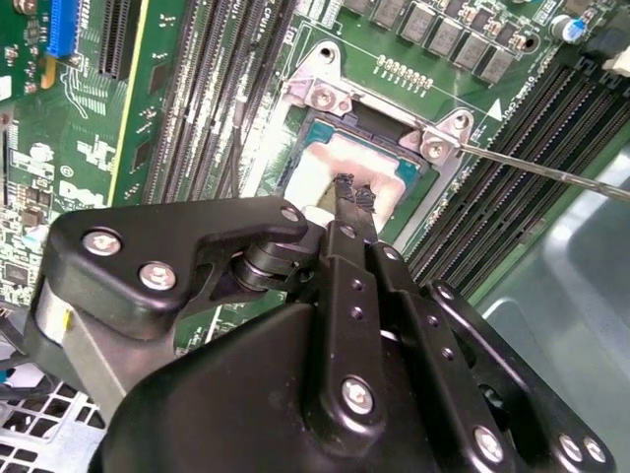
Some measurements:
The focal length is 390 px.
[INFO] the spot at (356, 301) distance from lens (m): 0.086
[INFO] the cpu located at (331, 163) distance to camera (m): 0.151
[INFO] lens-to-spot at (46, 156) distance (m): 0.161
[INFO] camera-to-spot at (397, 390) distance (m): 0.078
